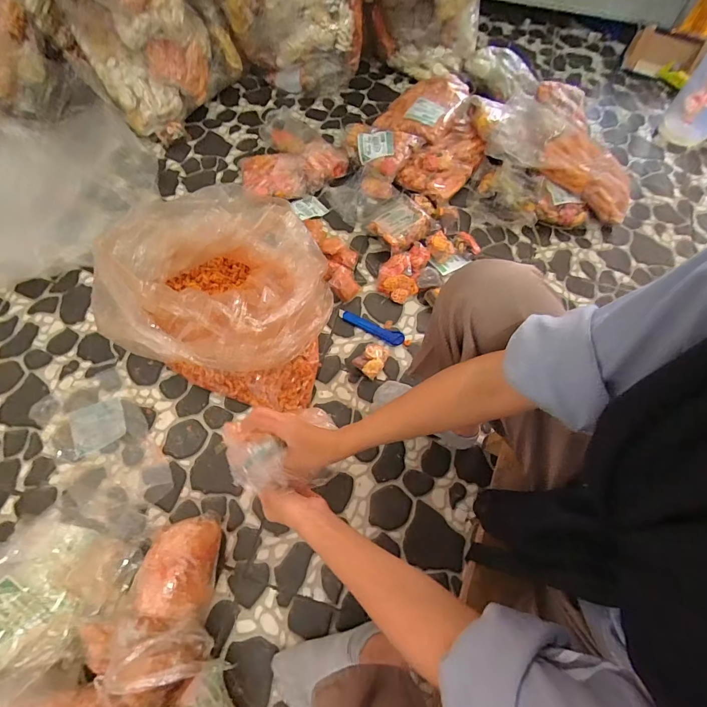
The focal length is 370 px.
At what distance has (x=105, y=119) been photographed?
90.9cm

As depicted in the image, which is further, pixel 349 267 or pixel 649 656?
pixel 349 267

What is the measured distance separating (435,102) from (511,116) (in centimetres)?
21.4

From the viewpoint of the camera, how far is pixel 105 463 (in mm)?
665

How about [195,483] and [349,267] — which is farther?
[349,267]

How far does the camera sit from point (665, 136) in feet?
3.07

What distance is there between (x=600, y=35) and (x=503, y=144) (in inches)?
25.25

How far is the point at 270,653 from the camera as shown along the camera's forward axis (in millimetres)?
563

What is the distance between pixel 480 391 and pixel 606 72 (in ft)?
4.09

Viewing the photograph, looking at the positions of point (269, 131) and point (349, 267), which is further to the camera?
point (269, 131)

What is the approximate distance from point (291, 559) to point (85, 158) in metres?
0.99

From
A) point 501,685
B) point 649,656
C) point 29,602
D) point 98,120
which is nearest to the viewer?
point 501,685

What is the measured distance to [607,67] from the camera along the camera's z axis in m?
1.06

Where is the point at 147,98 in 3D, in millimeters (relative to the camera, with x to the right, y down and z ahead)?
(-517, -641, 924)

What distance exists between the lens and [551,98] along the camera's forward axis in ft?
2.85

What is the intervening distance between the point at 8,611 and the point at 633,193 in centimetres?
139.7

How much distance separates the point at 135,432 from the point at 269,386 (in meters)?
0.26

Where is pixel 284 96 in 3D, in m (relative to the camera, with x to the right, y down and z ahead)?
(-0.208, -0.769, 1.101)

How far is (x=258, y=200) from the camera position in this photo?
2.255 ft

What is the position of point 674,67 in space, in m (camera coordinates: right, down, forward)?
(0.860, -0.767, 0.986)

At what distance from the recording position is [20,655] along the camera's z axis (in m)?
0.48

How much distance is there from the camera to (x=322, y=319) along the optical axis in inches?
26.72

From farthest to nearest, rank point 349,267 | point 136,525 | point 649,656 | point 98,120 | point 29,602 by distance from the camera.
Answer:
point 98,120 → point 349,267 → point 136,525 → point 29,602 → point 649,656
